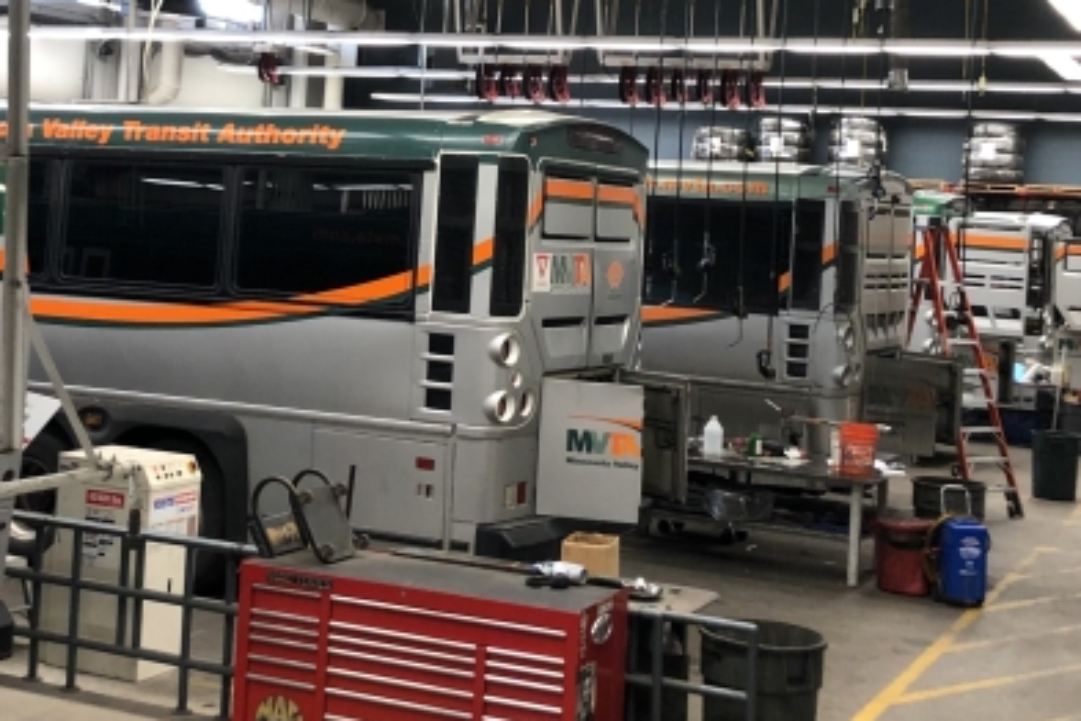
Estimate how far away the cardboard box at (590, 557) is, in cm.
885.9
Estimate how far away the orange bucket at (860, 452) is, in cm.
1133.6
